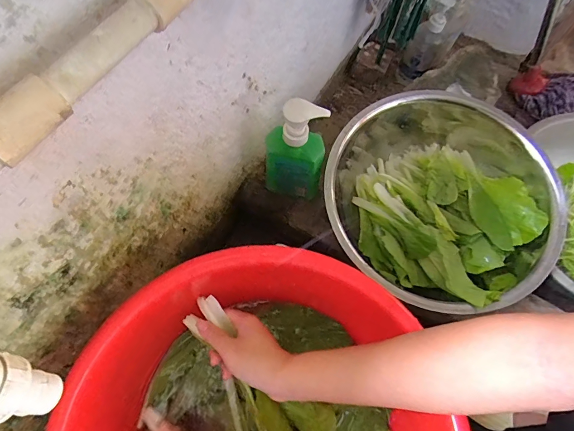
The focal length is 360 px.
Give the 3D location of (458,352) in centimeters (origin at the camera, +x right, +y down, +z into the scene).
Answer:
(13.1, 10.5, 28.0)

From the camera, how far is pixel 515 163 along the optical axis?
0.623 meters

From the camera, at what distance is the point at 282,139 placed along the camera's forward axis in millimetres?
508

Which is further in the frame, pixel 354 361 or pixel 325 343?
pixel 325 343

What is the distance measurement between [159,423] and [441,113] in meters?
0.598

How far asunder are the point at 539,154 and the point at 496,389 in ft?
1.351

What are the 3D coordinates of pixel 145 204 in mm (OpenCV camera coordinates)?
(-153, -12, 388)

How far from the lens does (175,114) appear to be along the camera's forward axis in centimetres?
35.3

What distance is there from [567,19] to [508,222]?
23.72 inches

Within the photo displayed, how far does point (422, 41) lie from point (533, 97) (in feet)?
1.019

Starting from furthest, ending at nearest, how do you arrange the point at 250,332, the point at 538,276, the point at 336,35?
the point at 336,35, the point at 538,276, the point at 250,332

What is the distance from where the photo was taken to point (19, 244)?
0.262 m

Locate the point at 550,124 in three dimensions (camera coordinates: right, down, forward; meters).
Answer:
(0.512, -0.176, 0.704)

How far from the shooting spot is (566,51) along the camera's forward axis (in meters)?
0.966

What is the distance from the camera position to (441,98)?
587 millimetres

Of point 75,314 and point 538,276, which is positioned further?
point 538,276

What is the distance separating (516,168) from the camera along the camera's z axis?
24.70 inches

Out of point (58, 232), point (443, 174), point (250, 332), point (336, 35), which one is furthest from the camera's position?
point (336, 35)

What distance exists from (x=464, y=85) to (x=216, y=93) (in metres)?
0.573

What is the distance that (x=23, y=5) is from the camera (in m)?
0.184

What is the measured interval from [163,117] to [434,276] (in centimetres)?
43.4

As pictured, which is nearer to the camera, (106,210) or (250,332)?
(106,210)

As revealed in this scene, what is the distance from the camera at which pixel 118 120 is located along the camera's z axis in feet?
0.947
